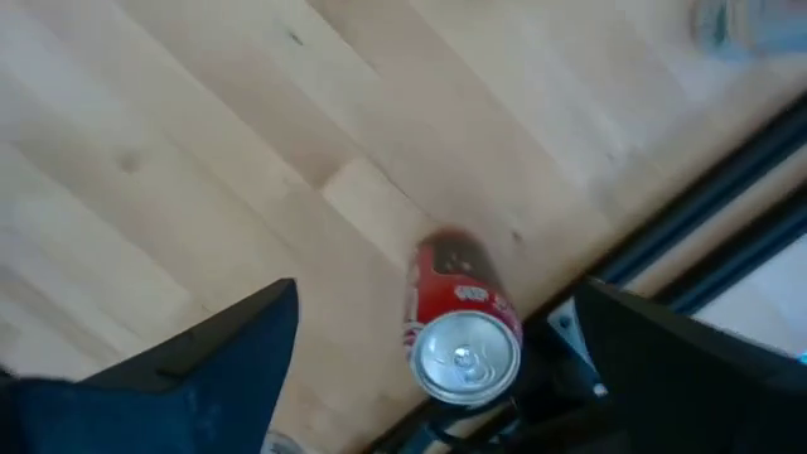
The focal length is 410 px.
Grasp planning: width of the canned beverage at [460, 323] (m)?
Best guess: 0.057m.
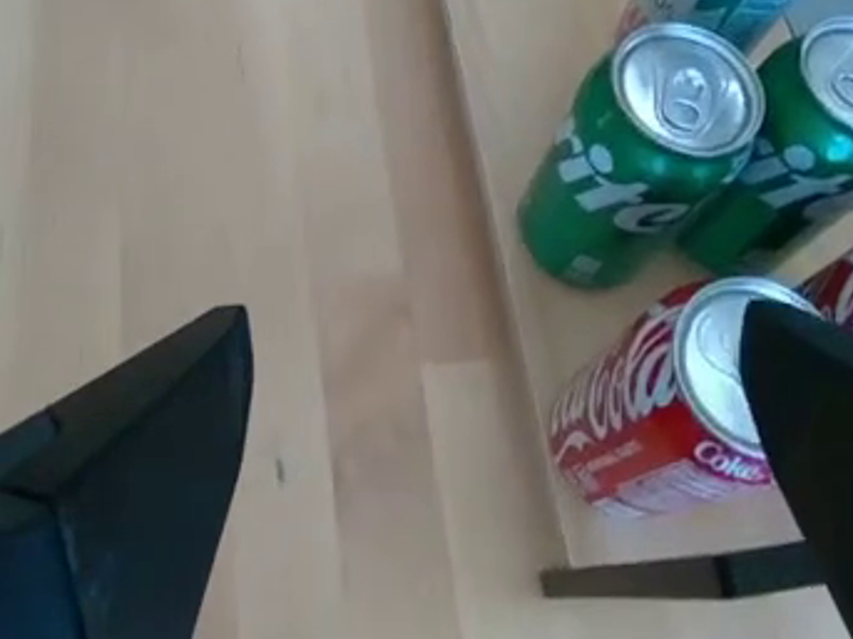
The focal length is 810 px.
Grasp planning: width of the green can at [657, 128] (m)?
Best guess: 0.057m.
